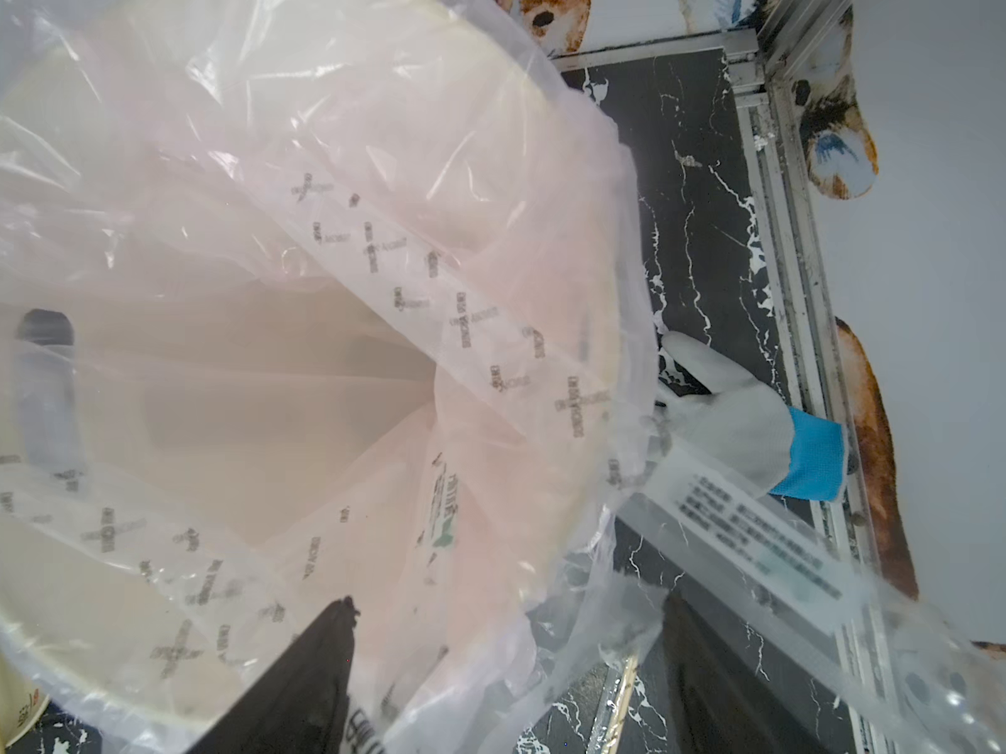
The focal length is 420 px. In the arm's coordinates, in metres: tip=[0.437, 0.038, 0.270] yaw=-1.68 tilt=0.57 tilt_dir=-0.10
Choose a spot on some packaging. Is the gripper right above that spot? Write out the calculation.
Packaging: pixel (403, 231)
Where the gripper would land: (512, 606)
Error right in the picture ≈ -0.034 m
Error up in the picture ≈ 0.097 m
Picture right, in the arm's axes = (cos(yaw), sin(yaw)) = (cos(-1.68), sin(-1.68)) = (-0.109, -0.994)
Picture up, in the arm's axes = (-sin(yaw), cos(yaw)) = (0.994, -0.109)
Move = error right × picture right + error up × picture up = -0.034 × (-0.109, -0.994) + 0.097 × (0.994, -0.109) = (0.100, 0.023) m
Goal = tip + move = (0.437, 0.038) + (0.100, 0.023) = (0.537, 0.061) m
Length of the move = √(0.100² + 0.023²) = 0.103 m
Lined up (within 0.02 m)? 0.103 ≥ 0.02, so no
